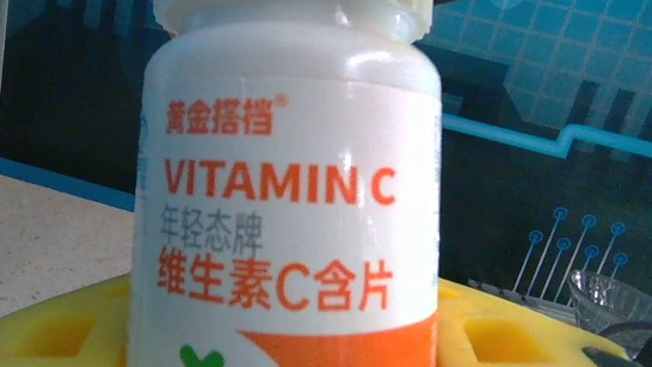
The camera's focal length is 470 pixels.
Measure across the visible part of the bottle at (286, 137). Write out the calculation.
Actual size ≈ 3.8 cm
Opposite edges: (141, 134), (438, 142)
Size in pixels = sqrt((438 - 141)^2 + (142 - 134)^2) = 297 px
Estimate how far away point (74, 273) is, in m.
0.465
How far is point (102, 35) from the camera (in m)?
0.632
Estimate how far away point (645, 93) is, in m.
0.554
